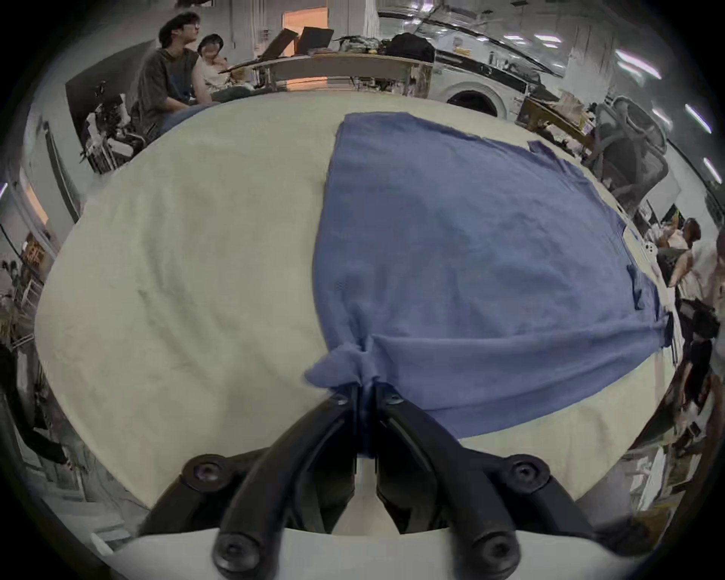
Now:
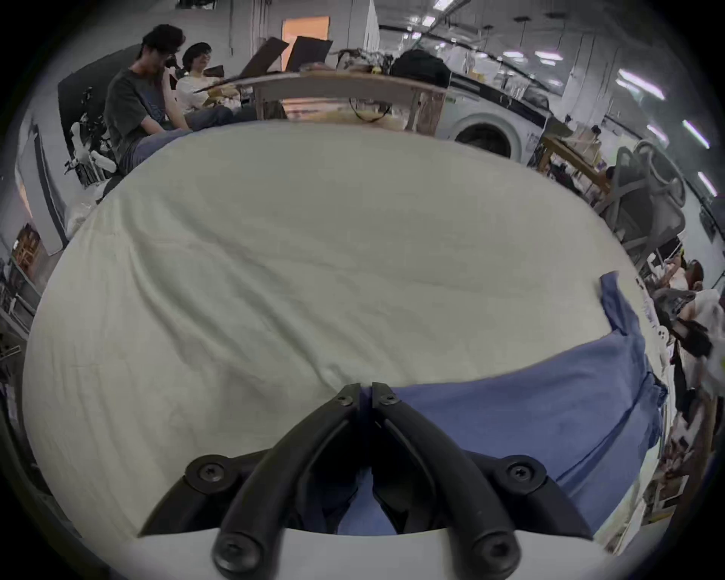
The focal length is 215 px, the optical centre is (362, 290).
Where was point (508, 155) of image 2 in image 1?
[495, 115]
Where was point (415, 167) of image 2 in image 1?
[399, 105]
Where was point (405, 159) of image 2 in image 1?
[392, 102]
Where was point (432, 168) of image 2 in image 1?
[412, 106]
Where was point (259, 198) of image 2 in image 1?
[294, 112]
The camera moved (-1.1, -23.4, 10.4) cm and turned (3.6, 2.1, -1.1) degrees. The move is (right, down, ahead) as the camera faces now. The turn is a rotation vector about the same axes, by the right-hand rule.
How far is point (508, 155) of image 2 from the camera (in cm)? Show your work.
Same point in image 1: (495, 115)
Lens distortion: too large to triangulate
Depth by eye ≈ 84.9 cm
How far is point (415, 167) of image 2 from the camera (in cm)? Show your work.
Same point in image 1: (399, 105)
Lens distortion: too large to triangulate
Depth by eye ≈ 36.8 cm
